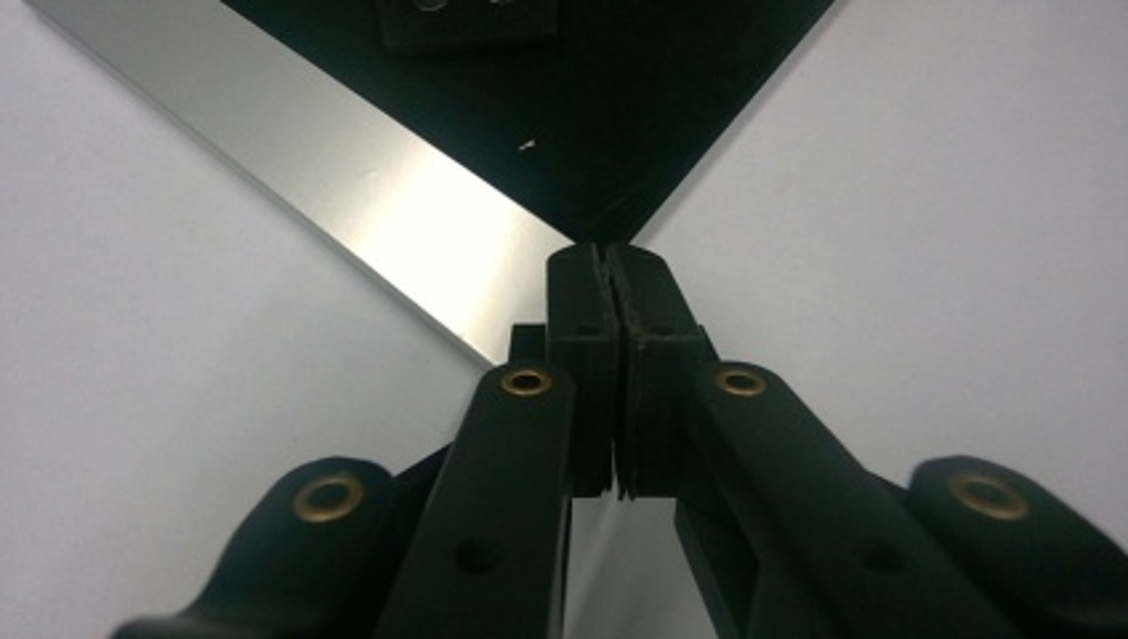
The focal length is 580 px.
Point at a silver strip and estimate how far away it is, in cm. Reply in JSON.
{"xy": [403, 201], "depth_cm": 12.3}
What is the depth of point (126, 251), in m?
0.119
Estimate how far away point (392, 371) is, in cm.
10.9
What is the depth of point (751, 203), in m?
0.124
